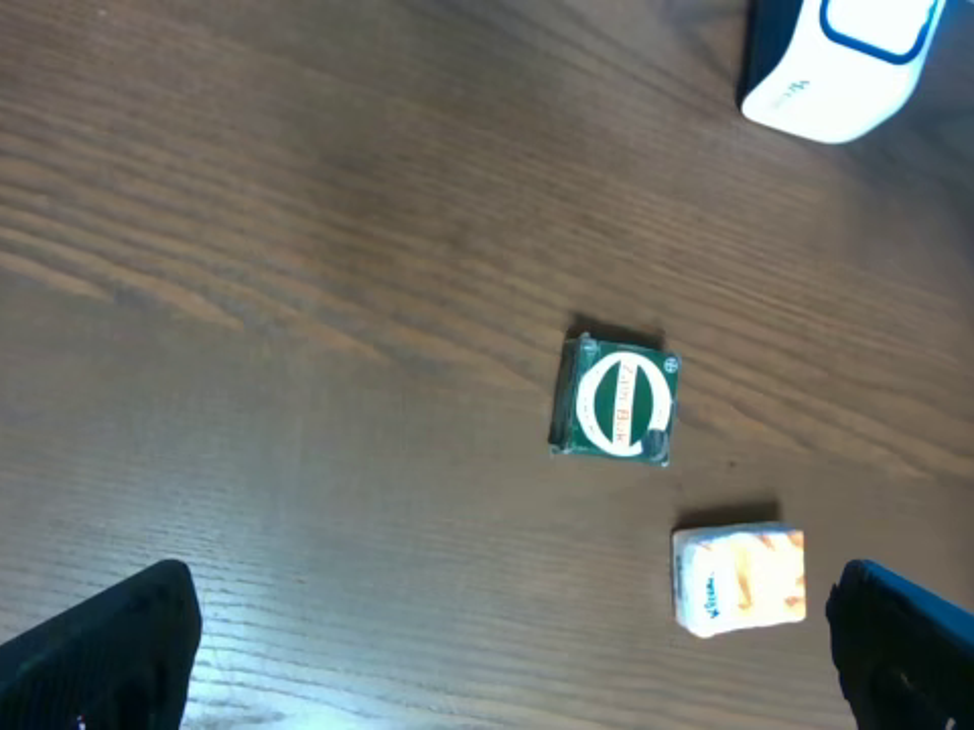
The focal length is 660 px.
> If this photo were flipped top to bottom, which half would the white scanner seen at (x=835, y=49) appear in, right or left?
right
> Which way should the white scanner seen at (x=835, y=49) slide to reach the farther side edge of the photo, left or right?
left
